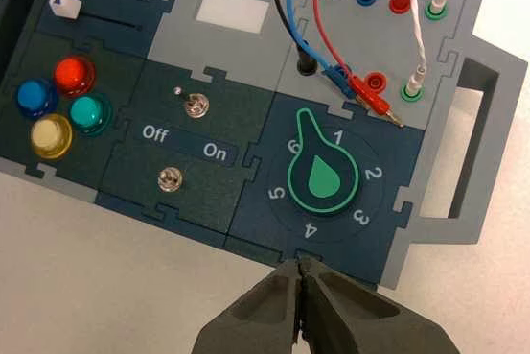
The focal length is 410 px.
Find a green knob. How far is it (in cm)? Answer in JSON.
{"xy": [321, 174], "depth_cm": 23.3}
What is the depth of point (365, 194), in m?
0.248
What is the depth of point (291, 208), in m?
0.255
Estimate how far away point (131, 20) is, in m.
0.295
